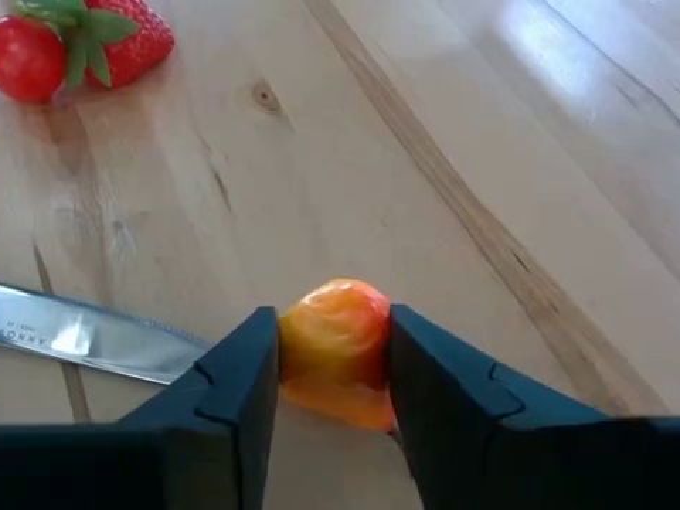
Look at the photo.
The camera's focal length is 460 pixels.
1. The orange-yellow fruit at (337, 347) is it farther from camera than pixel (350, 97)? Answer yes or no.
No
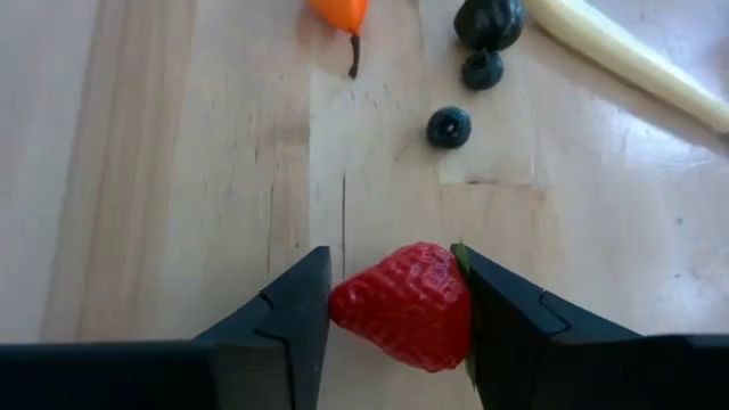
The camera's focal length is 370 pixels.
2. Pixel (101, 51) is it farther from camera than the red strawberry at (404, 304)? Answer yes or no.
Yes
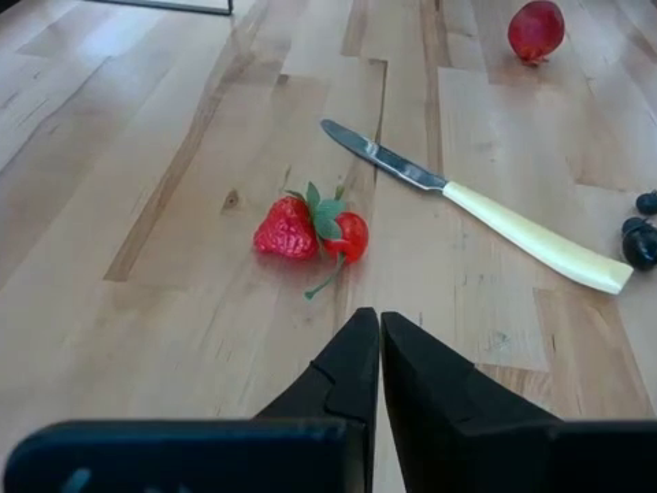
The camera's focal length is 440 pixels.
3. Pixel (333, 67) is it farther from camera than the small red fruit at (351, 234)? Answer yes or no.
Yes
